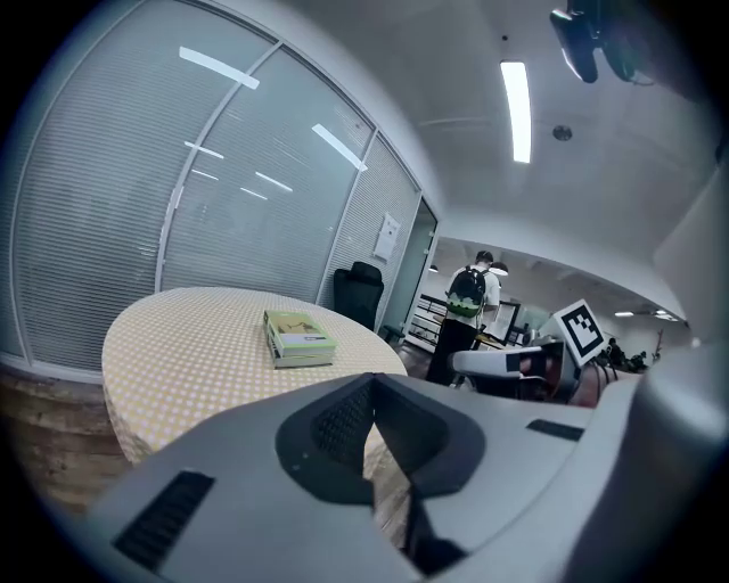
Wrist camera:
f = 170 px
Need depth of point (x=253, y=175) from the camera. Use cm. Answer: 78.5
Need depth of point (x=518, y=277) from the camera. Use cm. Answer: 336.1
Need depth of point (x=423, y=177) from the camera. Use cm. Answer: 206.4
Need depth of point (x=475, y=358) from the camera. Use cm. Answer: 16.3
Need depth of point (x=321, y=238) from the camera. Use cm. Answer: 128.7
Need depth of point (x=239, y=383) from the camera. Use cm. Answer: 27.8
